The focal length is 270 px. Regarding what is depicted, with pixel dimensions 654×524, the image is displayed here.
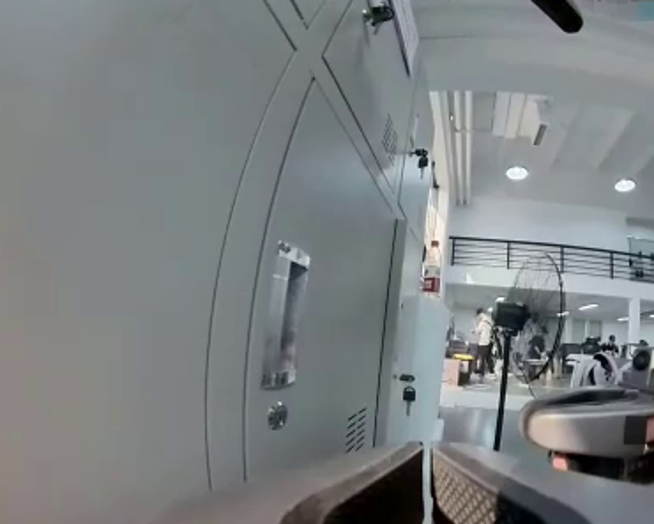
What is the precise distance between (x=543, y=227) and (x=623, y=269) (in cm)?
251.2

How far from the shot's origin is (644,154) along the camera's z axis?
105.03 inches

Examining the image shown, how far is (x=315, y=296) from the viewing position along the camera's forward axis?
253 millimetres

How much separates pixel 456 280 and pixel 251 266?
6.436m

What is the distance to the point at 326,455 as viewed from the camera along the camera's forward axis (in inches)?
9.90

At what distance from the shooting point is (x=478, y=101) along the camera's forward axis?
3832mm

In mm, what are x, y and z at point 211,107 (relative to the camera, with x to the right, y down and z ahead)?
(-69, -87, 151)

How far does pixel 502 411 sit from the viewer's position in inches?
44.81

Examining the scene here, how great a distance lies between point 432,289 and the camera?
2.801 feet

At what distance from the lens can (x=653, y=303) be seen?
3.195 m

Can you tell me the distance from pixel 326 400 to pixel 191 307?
18.0cm

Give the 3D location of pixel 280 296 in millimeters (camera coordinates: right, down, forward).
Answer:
(-36, 25, 210)

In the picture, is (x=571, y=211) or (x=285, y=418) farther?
(x=571, y=211)

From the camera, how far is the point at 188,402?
136mm

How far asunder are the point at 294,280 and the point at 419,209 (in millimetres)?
515

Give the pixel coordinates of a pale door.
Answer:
(416,340)

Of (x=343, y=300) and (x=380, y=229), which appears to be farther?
(x=380, y=229)

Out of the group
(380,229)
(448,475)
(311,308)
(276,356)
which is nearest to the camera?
(448,475)
